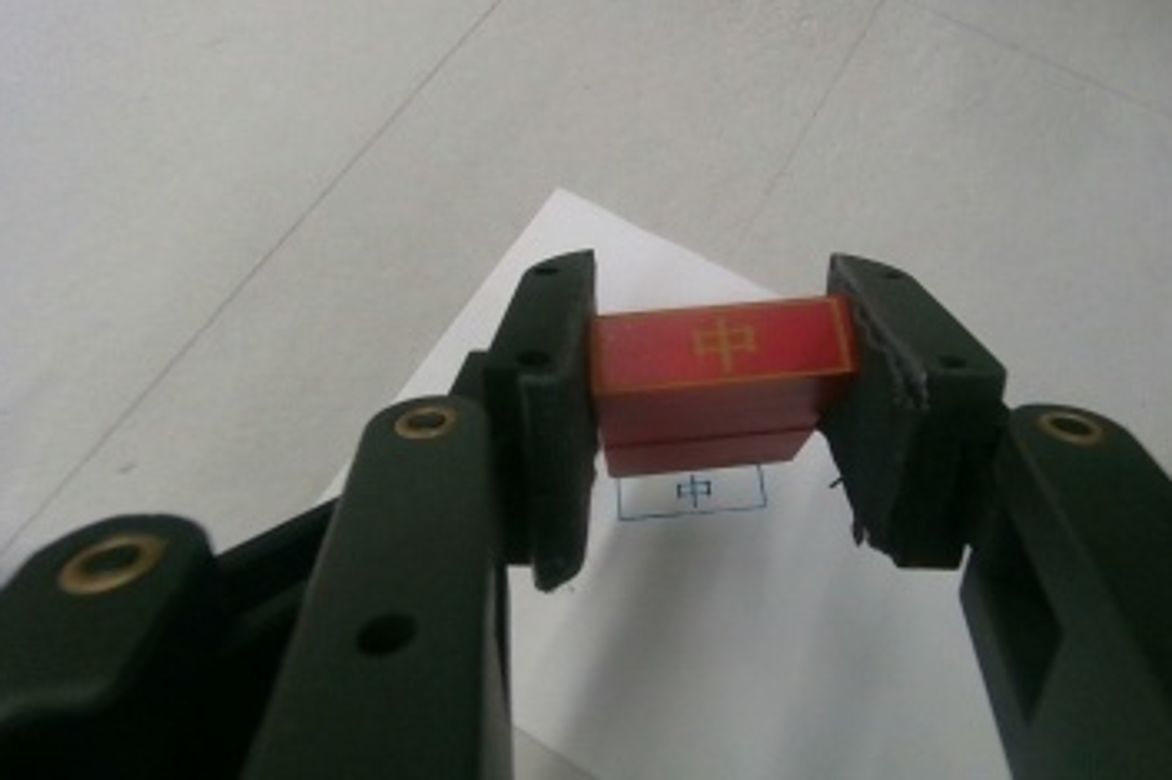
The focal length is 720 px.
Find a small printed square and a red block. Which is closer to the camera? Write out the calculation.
Small printed square: at (692, 489), depth ~ 14.6 cm
Red block: at (722, 380), depth ~ 9.6 cm
Comparison: 9.6 < 14.6
Closer to the camera: red block
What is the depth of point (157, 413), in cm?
14.7
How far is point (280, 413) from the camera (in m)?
0.148
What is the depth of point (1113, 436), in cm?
7.5
